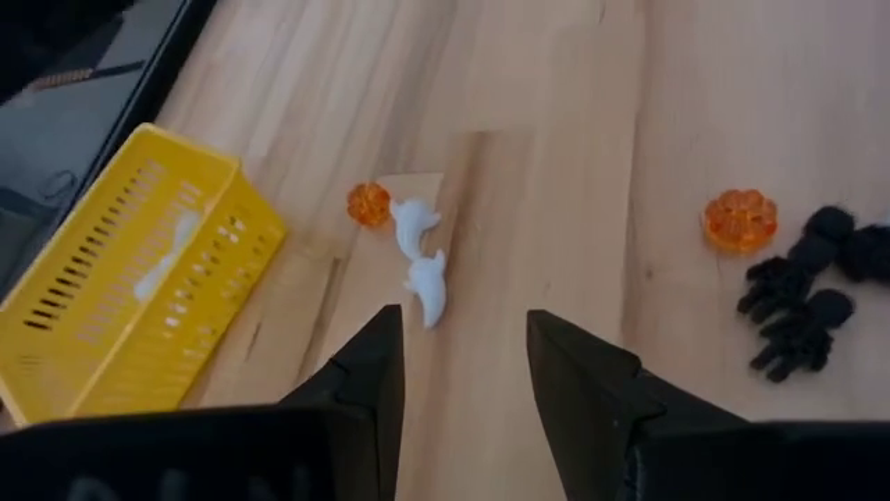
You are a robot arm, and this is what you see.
- Give the lateral move that would center the gripper on the yellow bin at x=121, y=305. Use cm. A rough figure will do. Reply in plain English.
- The side-to-side move that centers the gripper on the yellow bin is 22 cm to the left.
- gripper pushed 6 cm where it points... still short of the yellow bin?
- yes
